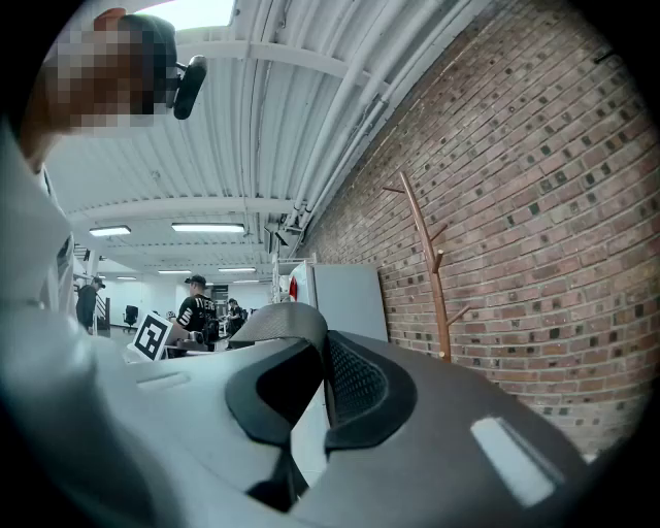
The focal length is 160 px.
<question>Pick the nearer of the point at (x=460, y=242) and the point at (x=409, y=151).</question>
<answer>the point at (x=460, y=242)</answer>
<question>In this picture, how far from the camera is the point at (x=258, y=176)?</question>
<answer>~74.4 inches</answer>
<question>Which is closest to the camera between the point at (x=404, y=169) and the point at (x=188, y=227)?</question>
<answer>the point at (x=404, y=169)</answer>
